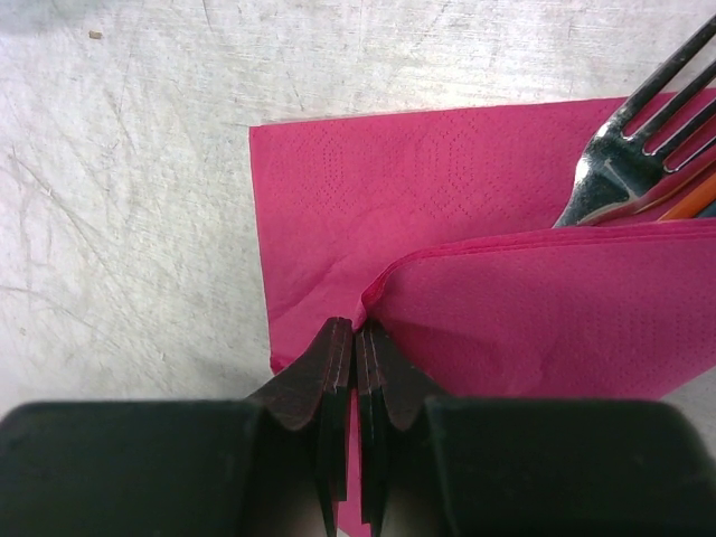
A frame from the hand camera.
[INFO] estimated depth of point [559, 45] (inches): 4.9
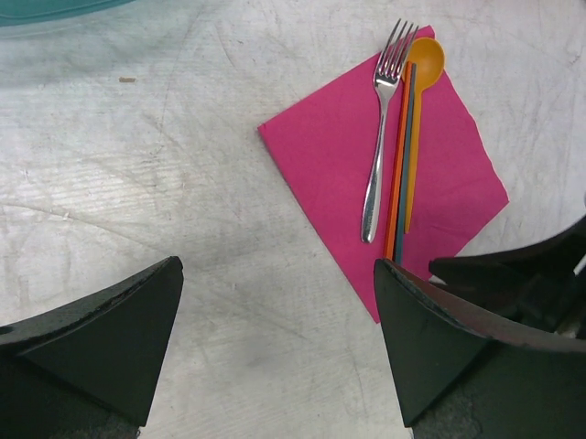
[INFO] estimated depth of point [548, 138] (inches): 15.8
